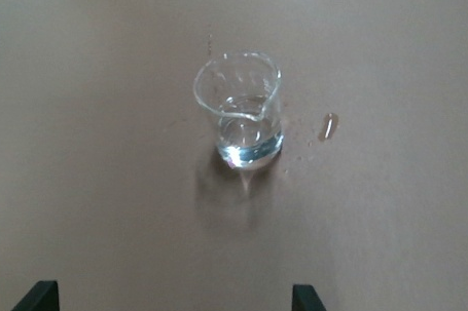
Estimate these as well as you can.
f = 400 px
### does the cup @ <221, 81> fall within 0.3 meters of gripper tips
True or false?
true

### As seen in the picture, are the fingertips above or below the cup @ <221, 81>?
below

